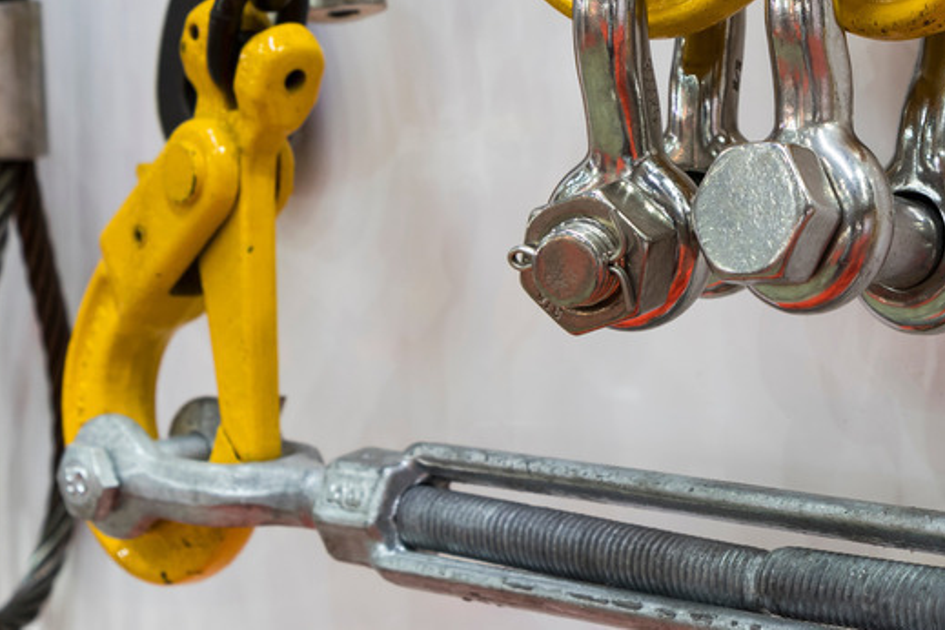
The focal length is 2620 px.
Operator: What is the length of the yellow hook safety latch at (x=201, y=277) at its widest or tallest, whichever is longer in mm?
Robot: 168 millimeters.
Operator: Report the point-to-point distance between the yellow hook safety latch at (x=201, y=277) and the chrome shackle at (x=833, y=182). Measure in mm.
Robot: 240 millimeters.
Operator: How far is the yellow hook safety latch at (x=201, y=277) from me, looking through this camera in mm?
Robot: 795 millimeters.
